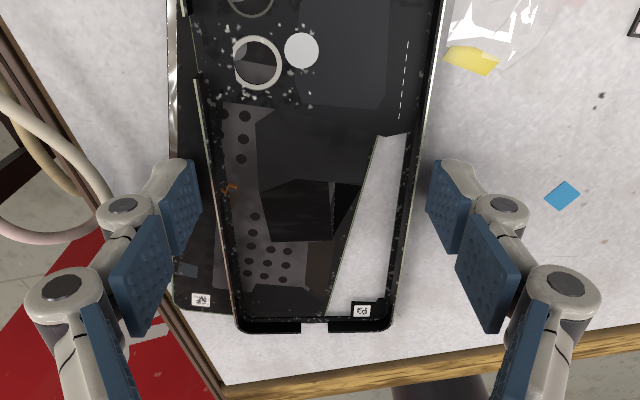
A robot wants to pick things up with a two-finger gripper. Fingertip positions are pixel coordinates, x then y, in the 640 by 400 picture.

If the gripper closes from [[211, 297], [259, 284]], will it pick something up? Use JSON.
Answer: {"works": true}

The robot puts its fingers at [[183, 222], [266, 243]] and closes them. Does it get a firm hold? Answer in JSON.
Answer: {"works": false, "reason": "blocked"}

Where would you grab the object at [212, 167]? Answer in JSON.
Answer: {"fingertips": [[208, 279], [257, 273]]}

